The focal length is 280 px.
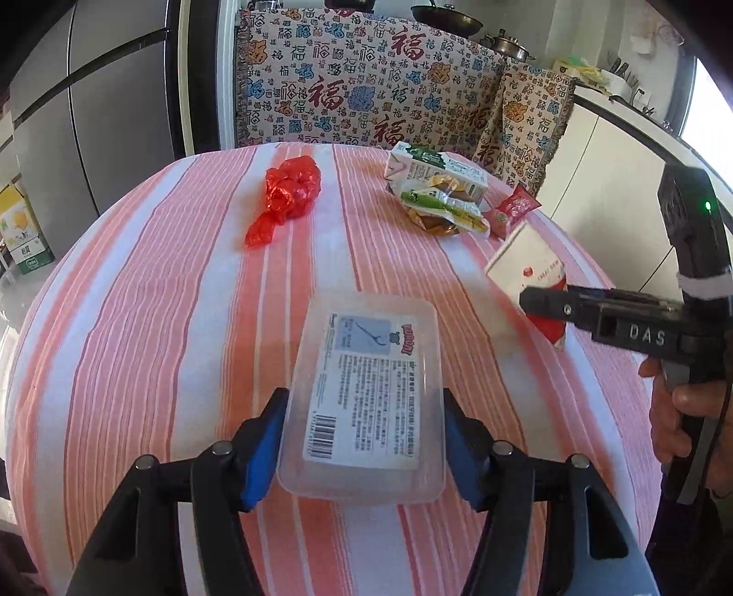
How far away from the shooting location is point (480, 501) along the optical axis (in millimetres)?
62

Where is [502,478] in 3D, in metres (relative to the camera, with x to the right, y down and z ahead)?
(0.039, 0.045, 0.062)

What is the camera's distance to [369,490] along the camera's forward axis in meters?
0.094

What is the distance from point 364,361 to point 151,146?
1008 mm

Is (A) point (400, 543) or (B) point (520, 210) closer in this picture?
(A) point (400, 543)

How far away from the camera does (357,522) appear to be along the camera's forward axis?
103 mm

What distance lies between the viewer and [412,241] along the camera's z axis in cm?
23.1

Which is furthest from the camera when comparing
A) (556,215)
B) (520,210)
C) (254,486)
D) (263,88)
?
(556,215)

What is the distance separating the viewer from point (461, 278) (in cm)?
21.2

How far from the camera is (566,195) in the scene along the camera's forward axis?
2.211 ft

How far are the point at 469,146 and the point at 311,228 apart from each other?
42.80 inches

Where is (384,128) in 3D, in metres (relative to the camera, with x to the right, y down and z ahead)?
(0.079, -0.671, 0.823)

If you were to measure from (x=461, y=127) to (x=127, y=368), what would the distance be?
119.2 centimetres

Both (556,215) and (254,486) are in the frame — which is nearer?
(254,486)

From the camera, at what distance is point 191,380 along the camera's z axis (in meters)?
0.129

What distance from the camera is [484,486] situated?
0.209 feet

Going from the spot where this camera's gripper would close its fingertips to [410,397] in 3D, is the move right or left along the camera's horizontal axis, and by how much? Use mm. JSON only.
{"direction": "right", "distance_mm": 21}

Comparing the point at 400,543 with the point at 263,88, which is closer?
the point at 400,543

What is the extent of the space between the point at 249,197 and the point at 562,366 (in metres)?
0.315

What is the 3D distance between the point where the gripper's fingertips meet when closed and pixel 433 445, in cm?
4.3

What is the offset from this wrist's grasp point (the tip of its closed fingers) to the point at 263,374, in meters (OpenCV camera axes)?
(-0.052, -0.005, 0.010)

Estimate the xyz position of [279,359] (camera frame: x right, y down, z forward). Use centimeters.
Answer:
(-4.5, 2.2, 14.7)

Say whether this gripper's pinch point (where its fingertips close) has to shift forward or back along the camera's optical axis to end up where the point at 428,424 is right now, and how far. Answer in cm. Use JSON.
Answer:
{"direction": "back", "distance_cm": 2.1}

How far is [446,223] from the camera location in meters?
0.235

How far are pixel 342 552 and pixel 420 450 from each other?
0.061 m

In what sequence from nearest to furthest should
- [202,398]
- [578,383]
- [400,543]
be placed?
1. [400,543]
2. [202,398]
3. [578,383]

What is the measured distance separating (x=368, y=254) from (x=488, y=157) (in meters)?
1.058
